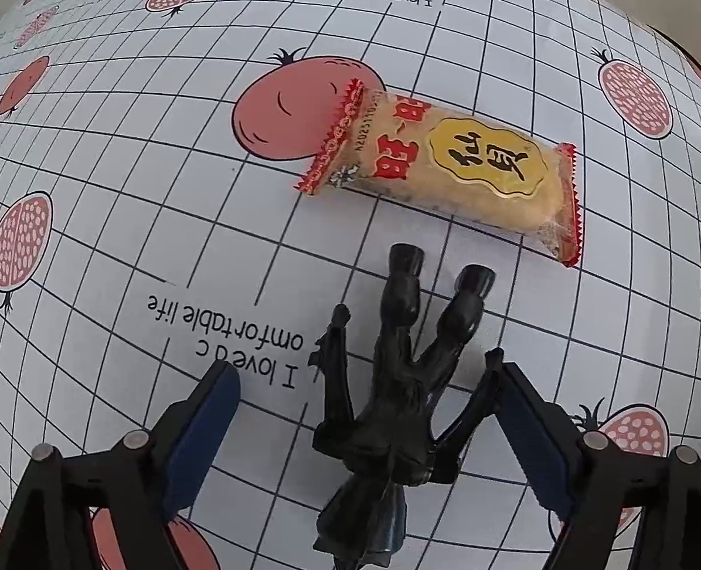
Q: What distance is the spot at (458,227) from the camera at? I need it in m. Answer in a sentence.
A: Seen from the camera, the spot at (458,227) lies at a depth of 0.132 metres.
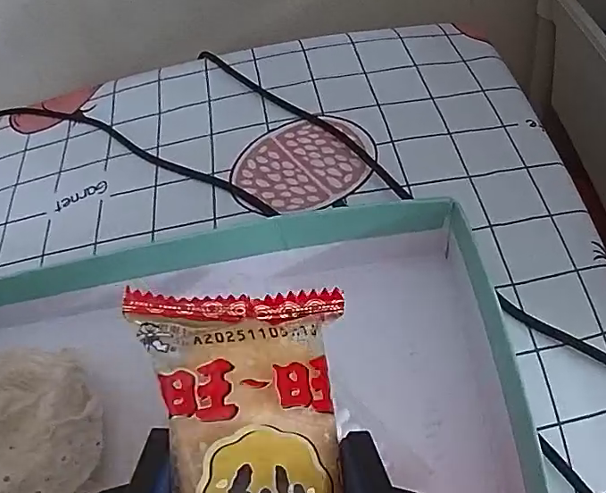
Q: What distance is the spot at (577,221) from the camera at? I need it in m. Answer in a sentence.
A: Seen from the camera, the spot at (577,221) lies at a depth of 0.221 metres.
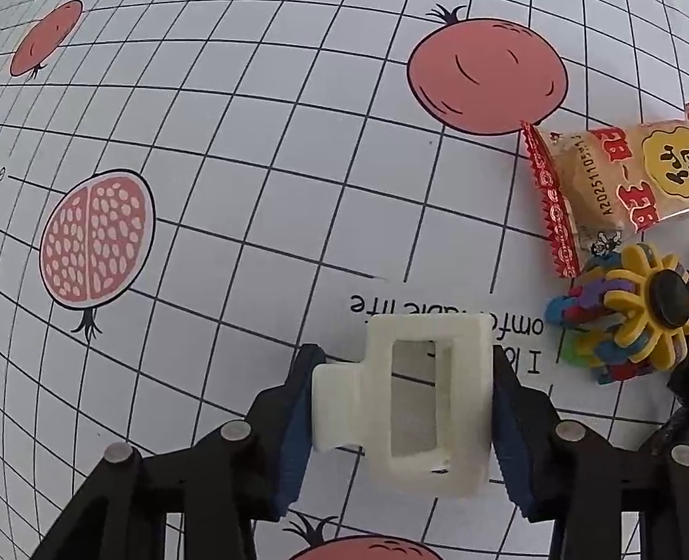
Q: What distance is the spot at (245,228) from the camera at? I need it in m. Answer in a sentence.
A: Seen from the camera, the spot at (245,228) lies at a depth of 0.143 metres.
